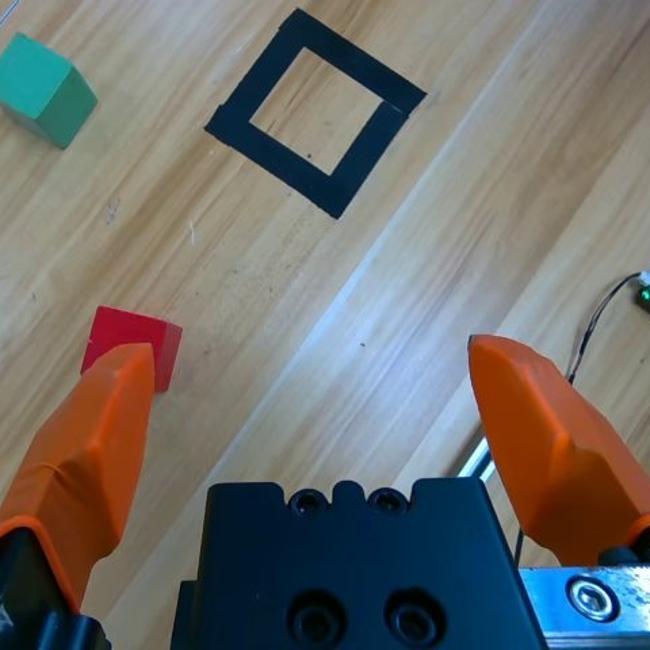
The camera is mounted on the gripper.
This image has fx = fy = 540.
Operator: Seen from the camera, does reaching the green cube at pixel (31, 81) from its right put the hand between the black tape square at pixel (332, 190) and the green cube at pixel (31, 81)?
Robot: yes
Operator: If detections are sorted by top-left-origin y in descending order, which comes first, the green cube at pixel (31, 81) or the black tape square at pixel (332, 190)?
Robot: the black tape square
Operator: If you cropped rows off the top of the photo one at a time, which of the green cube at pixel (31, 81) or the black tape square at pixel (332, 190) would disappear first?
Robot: the green cube
